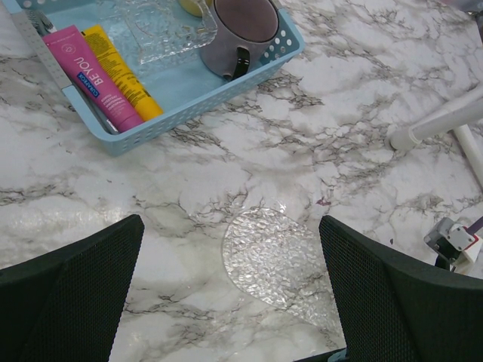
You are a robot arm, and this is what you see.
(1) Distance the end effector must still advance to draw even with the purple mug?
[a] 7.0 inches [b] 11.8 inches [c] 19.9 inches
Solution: b
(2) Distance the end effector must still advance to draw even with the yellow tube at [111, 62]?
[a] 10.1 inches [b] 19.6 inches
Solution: a
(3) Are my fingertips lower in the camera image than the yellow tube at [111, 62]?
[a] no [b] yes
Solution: b
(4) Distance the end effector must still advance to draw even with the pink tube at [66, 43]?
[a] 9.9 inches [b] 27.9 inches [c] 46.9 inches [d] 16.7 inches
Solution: a
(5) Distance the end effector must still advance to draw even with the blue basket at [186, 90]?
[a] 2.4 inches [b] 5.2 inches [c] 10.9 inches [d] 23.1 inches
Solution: c
